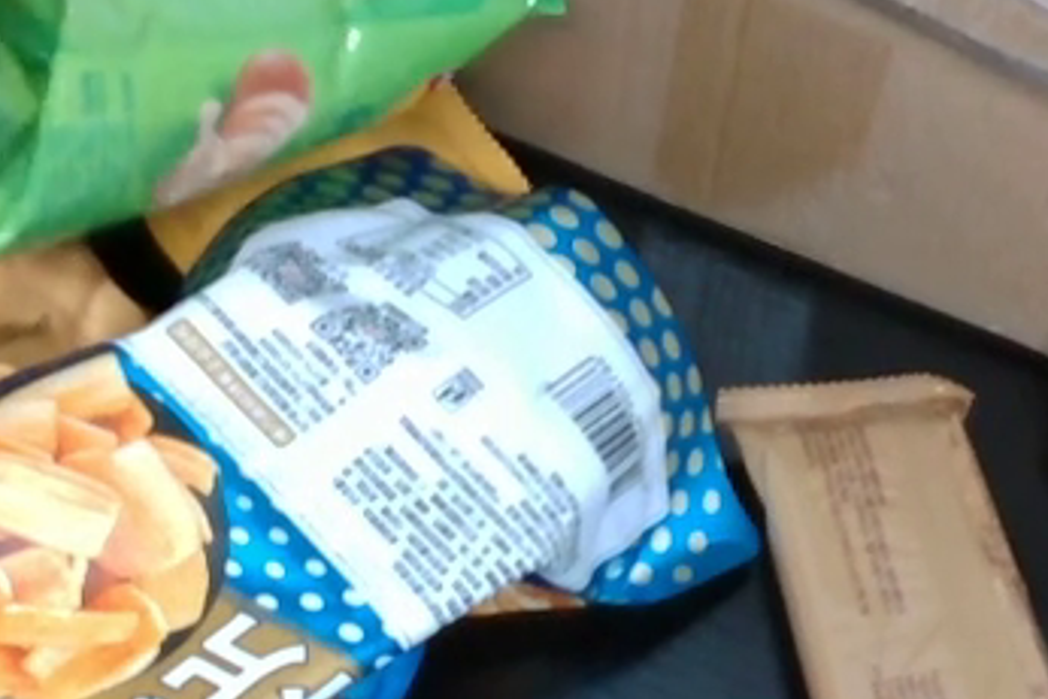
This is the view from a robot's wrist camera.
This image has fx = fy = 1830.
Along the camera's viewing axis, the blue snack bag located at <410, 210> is 439 millimetres out.
